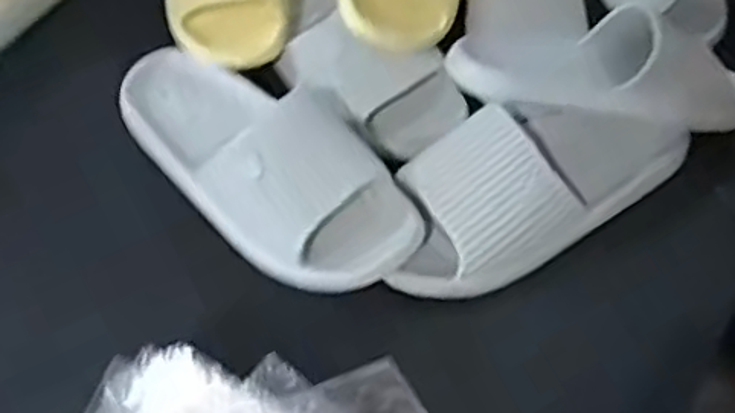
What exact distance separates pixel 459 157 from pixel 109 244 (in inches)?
11.70

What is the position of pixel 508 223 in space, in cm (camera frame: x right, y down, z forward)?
(10.4, 1.2, 63.8)

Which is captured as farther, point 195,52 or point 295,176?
point 195,52

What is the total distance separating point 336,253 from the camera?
0.634 m

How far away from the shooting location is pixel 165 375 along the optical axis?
20.95 inches

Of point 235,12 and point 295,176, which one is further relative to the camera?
point 235,12

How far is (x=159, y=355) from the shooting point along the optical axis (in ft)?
1.766

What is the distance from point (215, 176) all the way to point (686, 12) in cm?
44.4

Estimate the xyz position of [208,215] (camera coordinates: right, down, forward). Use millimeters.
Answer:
(-121, 7, 664)

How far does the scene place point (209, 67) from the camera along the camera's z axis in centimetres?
72.2

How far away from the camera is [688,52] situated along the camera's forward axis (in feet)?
2.209

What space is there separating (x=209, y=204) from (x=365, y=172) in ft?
0.396

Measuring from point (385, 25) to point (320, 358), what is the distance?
26.5 centimetres

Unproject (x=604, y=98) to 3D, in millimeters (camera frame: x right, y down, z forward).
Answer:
(179, -82, 654)

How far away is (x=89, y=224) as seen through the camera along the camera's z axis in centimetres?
71.4

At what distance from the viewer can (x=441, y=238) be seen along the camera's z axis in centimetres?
65.2

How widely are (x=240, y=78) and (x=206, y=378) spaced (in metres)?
0.278

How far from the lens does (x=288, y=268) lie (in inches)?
24.45

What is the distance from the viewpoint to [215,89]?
0.714 meters

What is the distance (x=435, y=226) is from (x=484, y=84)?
11.4 cm

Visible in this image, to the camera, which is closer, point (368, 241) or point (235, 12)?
point (368, 241)
